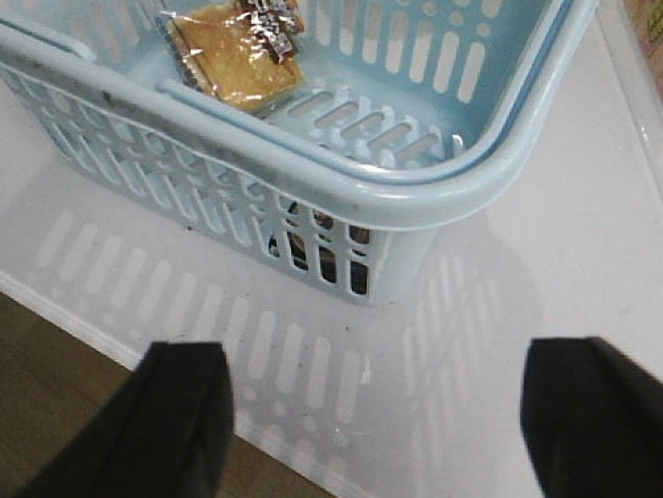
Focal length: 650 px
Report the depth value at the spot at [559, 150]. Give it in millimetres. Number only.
476
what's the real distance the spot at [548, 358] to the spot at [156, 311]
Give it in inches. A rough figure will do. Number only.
13
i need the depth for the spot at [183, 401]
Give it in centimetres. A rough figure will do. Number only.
10
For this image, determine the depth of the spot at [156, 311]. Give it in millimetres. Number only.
413
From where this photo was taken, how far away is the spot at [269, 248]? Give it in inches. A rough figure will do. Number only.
16
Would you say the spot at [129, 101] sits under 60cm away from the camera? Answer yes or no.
yes
